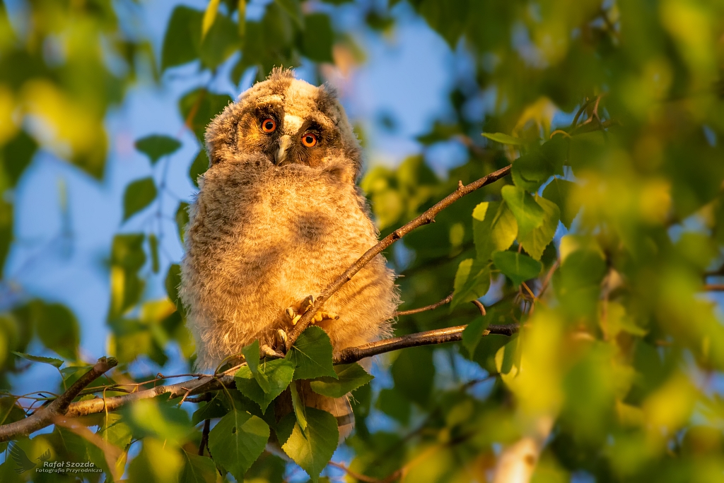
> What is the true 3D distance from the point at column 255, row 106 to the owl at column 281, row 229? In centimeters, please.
~18.6 cm
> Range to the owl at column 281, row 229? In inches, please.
~28.4 in
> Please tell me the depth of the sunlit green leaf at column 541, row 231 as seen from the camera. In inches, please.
~23.0 in
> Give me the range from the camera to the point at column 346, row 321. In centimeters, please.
~72.7 cm
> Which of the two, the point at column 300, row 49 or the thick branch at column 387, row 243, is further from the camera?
the point at column 300, row 49
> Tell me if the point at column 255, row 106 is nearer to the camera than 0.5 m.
no
